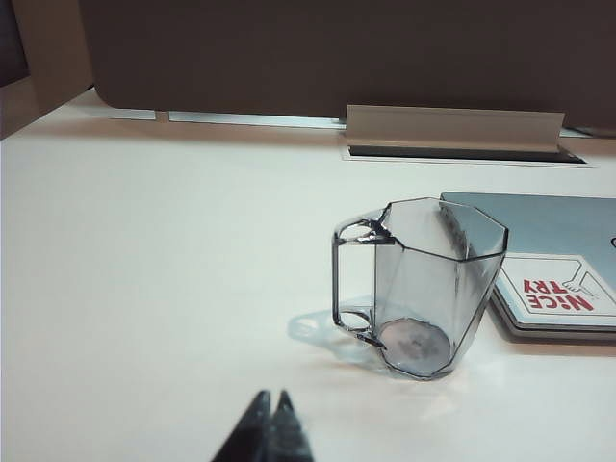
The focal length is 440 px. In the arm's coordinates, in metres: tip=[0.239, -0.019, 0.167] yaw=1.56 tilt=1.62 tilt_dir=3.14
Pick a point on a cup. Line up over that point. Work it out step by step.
Cup: at (428, 283)
Spot straight below the gripper: below the image
Error right in the image ≈ 0.075 m
Error up in the image ≈ 0.149 m
Image right, in the arm's axes = (cos(yaw), sin(yaw)) = (cos(1.56), sin(1.56)) = (0.011, 1.000)
Image up, in the arm's axes = (-sin(yaw), cos(yaw)) = (-1.000, 0.011)
Move = error right × image right + error up × image up = 0.075 × (0.011, 1.000) + 0.149 × (-1.000, 0.011) = (-0.148, 0.077) m
Goal = tip + move = (0.239, -0.019) + (-0.148, 0.077) = (0.091, 0.058) m
Distance to move = √((-0.148)² + 0.077²) = 0.167 m
Lined up before the move (within 0.02 m)? 0.167 ≥ 0.02, so no
